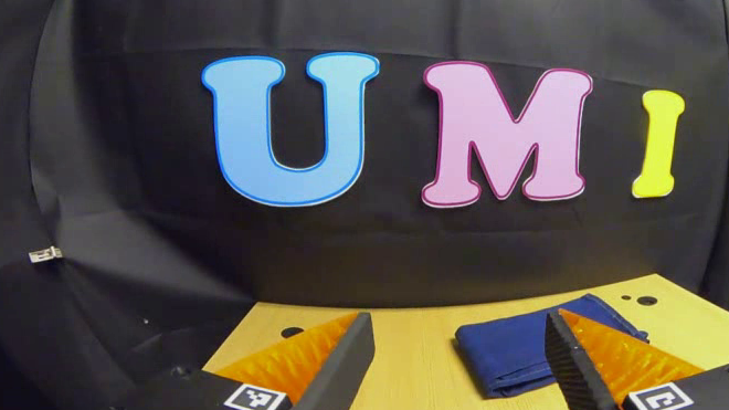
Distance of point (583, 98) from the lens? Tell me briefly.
About 22.3 inches.
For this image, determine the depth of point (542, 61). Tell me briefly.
Somewhere near 21.7 inches.
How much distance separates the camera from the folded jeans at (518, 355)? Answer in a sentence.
I'd estimate 20.0 inches.
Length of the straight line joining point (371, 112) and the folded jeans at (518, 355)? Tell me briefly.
Estimated: 21.2 inches.
